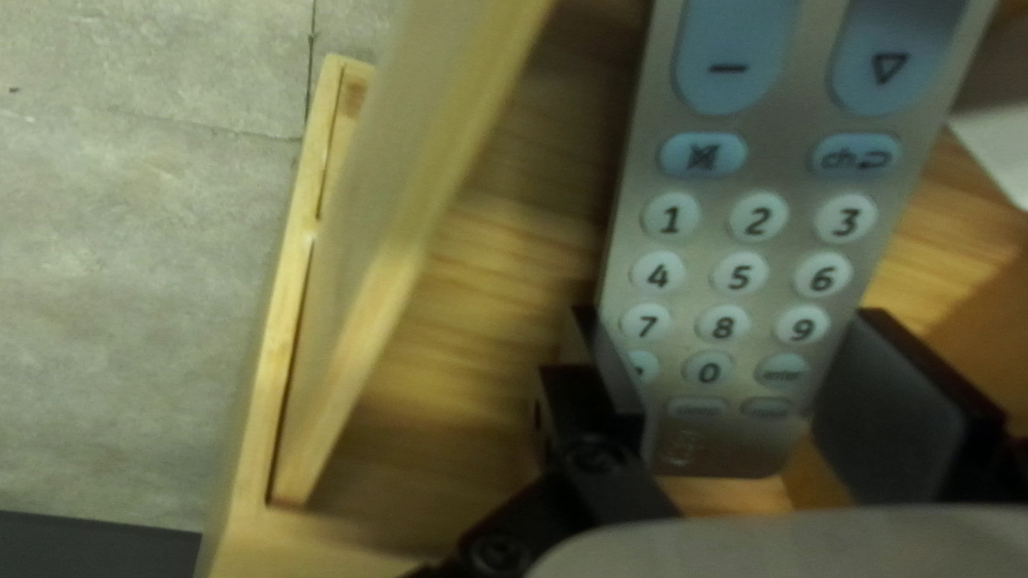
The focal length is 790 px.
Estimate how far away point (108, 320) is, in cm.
34.2
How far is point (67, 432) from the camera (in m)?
0.411
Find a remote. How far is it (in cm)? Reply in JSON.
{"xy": [741, 246], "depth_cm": 13.8}
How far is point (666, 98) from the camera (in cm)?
12.3
